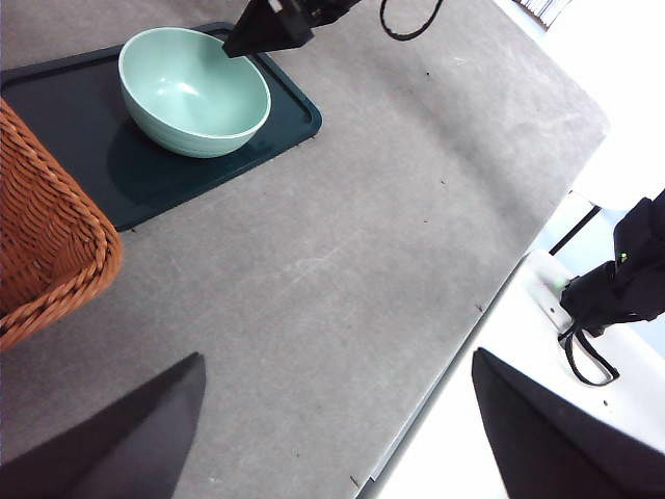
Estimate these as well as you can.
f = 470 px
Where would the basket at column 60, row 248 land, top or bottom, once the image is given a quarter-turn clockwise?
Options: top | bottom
top
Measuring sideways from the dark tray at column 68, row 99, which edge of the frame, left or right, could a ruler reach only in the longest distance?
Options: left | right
right
